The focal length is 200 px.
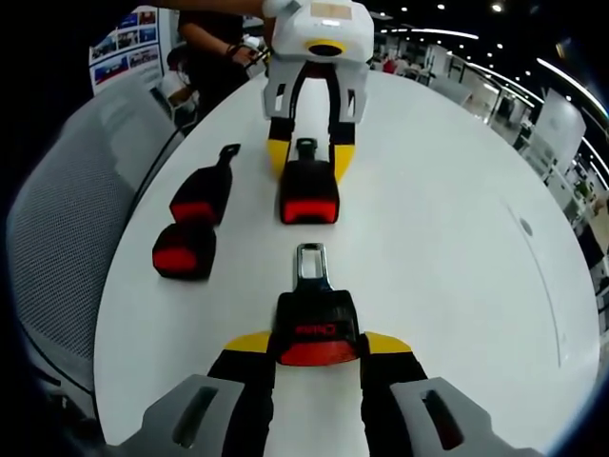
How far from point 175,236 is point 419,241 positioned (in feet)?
0.712

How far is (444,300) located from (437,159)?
0.823ft

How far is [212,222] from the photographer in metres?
0.168

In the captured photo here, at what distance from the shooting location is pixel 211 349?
0.115 m

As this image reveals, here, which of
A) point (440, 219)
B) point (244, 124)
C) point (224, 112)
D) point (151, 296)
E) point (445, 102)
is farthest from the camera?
point (445, 102)

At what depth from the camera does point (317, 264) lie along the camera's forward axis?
0.158m

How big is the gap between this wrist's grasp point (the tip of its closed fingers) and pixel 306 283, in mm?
31

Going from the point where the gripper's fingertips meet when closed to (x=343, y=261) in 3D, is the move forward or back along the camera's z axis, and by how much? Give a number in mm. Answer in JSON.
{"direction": "forward", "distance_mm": 38}

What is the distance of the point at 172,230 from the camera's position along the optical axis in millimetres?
137

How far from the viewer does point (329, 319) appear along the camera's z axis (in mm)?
107

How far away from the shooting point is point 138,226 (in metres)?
0.177

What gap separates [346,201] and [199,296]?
0.165 metres

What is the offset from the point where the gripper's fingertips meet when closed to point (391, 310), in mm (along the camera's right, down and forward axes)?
(58, -3, 13)

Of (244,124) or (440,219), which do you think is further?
(244,124)

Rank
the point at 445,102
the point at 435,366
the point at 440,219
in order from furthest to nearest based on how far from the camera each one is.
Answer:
the point at 445,102 → the point at 440,219 → the point at 435,366

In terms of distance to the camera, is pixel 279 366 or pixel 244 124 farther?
pixel 244 124

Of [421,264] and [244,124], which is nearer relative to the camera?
[421,264]

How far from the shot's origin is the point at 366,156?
25.7cm

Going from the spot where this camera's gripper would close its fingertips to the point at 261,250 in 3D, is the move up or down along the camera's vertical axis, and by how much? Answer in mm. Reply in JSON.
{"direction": "up", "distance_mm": 48}

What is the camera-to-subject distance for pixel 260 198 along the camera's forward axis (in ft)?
0.661

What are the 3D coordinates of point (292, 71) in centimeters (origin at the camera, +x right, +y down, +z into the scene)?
(-1.7, -14.4, 13.5)

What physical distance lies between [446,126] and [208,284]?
25.21 inches

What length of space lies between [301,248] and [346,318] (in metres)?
0.071

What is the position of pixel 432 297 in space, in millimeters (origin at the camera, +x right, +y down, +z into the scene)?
(104, 54, 144)

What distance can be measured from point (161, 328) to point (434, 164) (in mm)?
403

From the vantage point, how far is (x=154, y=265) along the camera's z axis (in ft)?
0.413

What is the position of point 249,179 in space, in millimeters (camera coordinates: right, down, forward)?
(-71, -64, 220)
